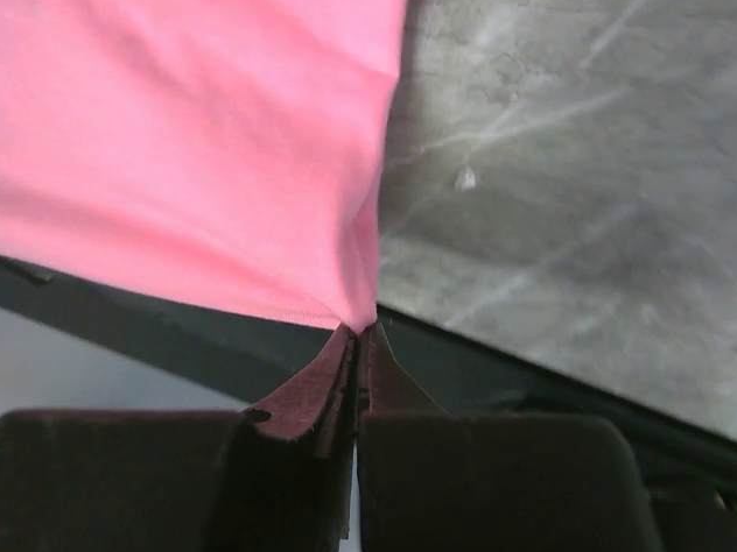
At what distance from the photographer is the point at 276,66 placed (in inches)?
5.60

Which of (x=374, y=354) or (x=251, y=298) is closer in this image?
(x=374, y=354)

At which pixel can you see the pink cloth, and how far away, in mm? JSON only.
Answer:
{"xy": [195, 149], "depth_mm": 162}

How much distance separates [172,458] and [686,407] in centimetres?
23.7

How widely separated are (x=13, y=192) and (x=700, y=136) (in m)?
0.25

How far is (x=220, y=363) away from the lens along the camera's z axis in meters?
0.28

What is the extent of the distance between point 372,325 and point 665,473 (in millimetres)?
184

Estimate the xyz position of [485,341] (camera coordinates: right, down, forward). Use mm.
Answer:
(54, 30, 211)

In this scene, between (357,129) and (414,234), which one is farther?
(414,234)

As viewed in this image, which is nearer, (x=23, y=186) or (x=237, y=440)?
(x=237, y=440)

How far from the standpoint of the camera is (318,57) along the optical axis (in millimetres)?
139

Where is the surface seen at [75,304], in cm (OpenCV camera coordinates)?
(-17.5, 1.7, 27.4)

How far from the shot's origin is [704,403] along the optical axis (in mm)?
198

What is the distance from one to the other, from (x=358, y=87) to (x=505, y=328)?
0.395 feet

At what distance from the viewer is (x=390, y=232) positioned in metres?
0.19

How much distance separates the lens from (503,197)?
0.538 ft

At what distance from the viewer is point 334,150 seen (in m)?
0.15

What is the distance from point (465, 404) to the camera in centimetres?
24.1
